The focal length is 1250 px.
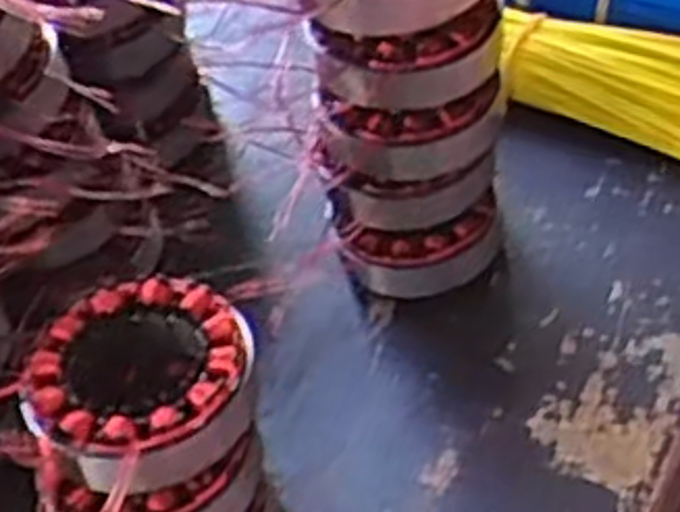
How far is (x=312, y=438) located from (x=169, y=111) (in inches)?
8.32

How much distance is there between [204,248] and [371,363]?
11.3 cm

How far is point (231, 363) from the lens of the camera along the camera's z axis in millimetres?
486

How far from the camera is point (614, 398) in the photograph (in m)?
0.568

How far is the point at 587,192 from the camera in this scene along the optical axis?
65.9cm

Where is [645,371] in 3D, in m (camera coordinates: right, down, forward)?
(0.142, 0.054, 0.576)

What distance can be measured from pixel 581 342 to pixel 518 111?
0.161 metres

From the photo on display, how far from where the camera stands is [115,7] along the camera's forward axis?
0.609 metres

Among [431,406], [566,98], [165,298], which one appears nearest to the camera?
[165,298]

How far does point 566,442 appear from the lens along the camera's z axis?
1.830ft

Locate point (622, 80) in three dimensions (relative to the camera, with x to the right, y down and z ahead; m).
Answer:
(0.152, -0.095, 0.664)

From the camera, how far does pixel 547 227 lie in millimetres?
648

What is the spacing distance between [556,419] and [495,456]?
0.108 ft

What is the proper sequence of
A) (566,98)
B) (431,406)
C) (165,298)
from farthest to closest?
(566,98) → (431,406) → (165,298)

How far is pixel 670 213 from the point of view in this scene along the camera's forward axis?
637 millimetres

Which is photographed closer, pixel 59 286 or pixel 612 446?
pixel 612 446

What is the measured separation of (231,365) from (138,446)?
0.153 feet

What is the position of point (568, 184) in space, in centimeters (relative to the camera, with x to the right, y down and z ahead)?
(12.3, -3.8, 66.5)

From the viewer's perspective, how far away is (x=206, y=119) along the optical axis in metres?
0.700

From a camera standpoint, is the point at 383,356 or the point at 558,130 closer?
the point at 383,356

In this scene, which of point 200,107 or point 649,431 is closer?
point 649,431

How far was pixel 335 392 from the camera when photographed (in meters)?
0.596

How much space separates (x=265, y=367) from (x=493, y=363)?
111mm
